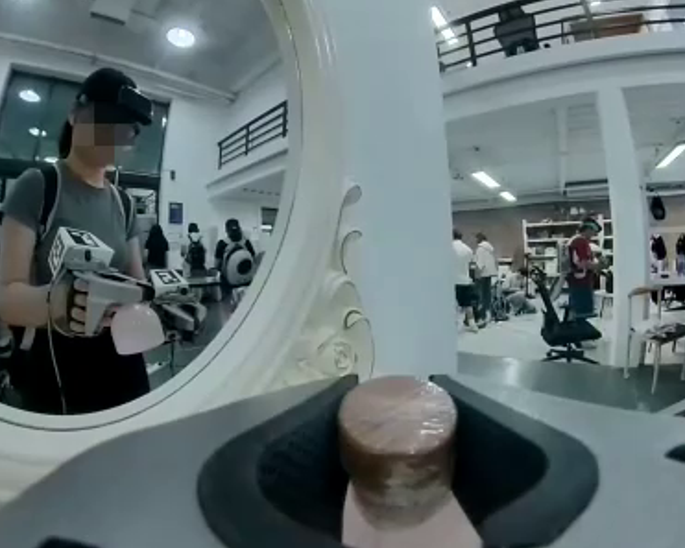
Q: Guess how far point [150, 179] is from the lens. [feet] Reply in plain English.
A: 13.3 feet from the camera.
Q: depth from camera for point [159, 111]
[feet] Reply in plain English.
A: That's 12.8 feet.
Q: What's the difference between how far point [519, 17] is and how far point [318, 11] is from the camera (feet)? Reply in plain English.
A: Close to 5.0 feet.
Q: I'd like to know which is nearer the camera: point [549, 342] or the small container at [396, 451]. Reply in plain English.
A: The small container at [396, 451], I think.
Q: Straight-line distance, point [159, 111] to the small container at [396, 451] (feet)? Reply in plain English.
A: Estimated: 18.5 feet.
